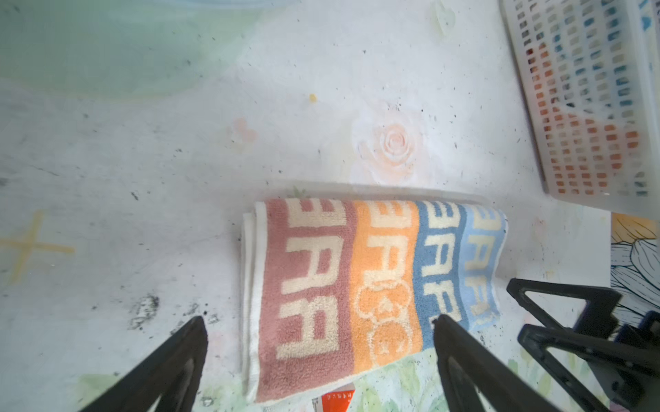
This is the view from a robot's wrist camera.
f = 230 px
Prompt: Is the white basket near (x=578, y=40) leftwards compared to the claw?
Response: No.

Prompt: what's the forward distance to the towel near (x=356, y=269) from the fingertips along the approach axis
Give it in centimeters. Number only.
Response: 7.6

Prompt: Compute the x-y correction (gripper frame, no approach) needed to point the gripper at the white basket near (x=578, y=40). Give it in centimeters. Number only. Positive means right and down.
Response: [27.7, -11.8]

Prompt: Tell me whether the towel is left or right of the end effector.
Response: right

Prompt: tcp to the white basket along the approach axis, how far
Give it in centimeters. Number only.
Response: 22.6

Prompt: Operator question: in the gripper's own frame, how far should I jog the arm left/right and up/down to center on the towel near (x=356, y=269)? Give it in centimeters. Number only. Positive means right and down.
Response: [2.8, 3.9]

